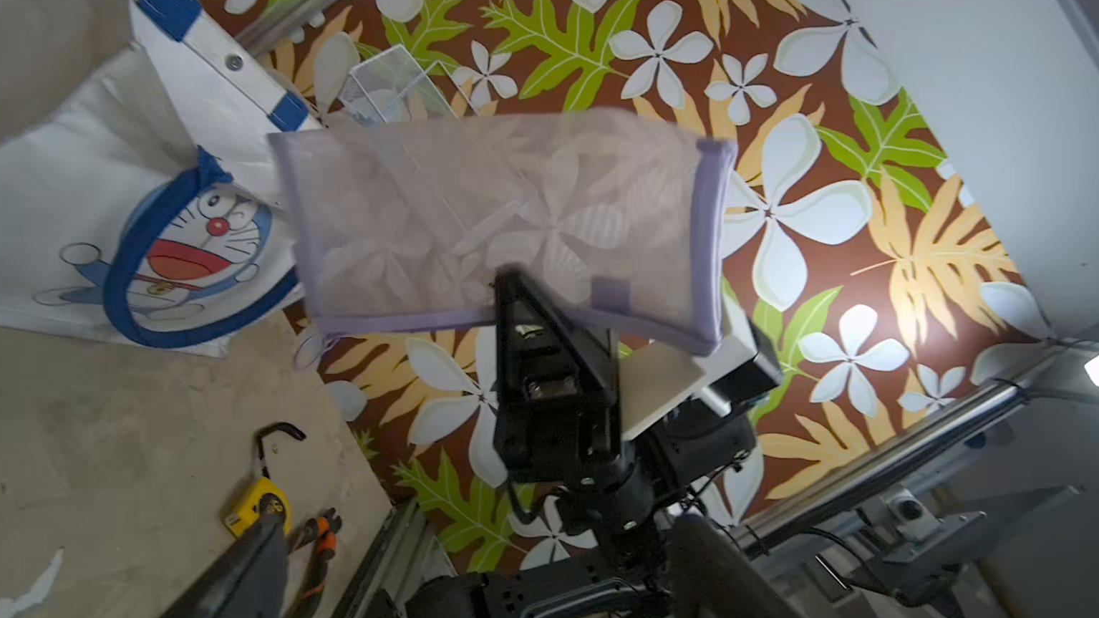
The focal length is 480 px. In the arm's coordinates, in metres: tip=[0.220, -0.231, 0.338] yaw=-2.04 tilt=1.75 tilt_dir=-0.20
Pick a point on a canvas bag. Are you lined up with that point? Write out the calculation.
Canvas bag: pixel (46, 185)
Going straight down, the gripper lands: below the image
Offset right in the image ≈ -0.213 m
Offset up in the image ≈ 0.221 m
Image right, in the arm's axes = (cos(yaw), sin(yaw)) = (cos(-2.04), sin(-2.04)) = (-0.452, -0.892)
Image up, in the arm's axes = (-sin(yaw), cos(yaw)) = (0.892, -0.452)
Move = offset right · image right + offset up · image up = -0.213 · (-0.452, -0.892) + 0.221 · (0.892, -0.452) = (0.293, 0.090) m
New position = tip + move = (0.220, -0.231) + (0.293, 0.090) = (0.513, -0.141) m
Distance to move = √(0.293² + 0.090²) = 0.307 m
Lined up (within 0.02 m)? 0.307 ≥ 0.02, so no
